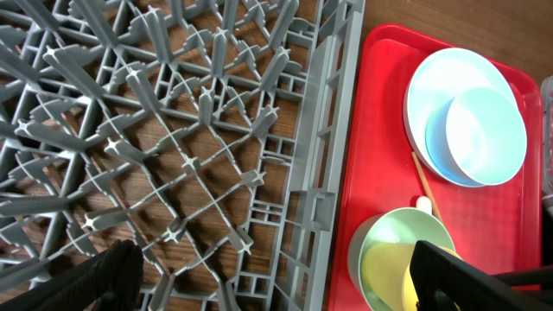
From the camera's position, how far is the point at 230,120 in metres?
0.296

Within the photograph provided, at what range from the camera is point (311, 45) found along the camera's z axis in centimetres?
32.6

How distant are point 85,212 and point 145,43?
6.85 inches

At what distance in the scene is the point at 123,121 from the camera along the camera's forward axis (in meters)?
0.255

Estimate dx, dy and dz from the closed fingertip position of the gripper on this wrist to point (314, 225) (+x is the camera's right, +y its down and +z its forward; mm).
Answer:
(31, 22, 129)

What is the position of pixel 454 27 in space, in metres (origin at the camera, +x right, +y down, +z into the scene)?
(0.261, -0.189, 0.406)

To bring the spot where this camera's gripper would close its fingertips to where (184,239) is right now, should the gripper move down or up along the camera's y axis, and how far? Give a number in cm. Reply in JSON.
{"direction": "down", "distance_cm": 4.8}

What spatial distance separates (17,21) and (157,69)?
0.122m

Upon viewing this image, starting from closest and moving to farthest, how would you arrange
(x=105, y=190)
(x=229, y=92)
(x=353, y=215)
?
1. (x=105, y=190)
2. (x=229, y=92)
3. (x=353, y=215)

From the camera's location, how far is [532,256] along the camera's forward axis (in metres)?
0.375

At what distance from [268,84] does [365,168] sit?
0.508ft

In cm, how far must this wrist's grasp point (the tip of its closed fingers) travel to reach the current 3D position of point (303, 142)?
19.5

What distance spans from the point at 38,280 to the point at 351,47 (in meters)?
0.323

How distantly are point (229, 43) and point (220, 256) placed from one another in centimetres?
22.4

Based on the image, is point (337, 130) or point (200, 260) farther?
point (200, 260)

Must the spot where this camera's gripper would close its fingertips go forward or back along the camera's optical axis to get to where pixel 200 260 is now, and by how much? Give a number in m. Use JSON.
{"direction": "forward", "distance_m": 0.156}

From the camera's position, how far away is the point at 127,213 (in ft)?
0.839

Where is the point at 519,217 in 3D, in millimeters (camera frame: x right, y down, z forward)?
(342, 86, 391)

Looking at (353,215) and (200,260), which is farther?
(353,215)

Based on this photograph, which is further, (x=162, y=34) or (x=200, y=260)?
(x=200, y=260)

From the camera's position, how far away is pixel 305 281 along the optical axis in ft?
0.762

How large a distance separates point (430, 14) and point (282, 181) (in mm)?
328

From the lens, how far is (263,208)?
28.8 centimetres

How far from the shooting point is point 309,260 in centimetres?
23.5

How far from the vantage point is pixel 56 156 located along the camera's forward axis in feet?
0.801

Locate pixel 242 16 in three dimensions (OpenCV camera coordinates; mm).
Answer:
(-39, -157, 313)

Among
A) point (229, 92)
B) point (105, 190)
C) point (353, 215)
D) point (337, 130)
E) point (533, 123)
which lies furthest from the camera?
point (533, 123)
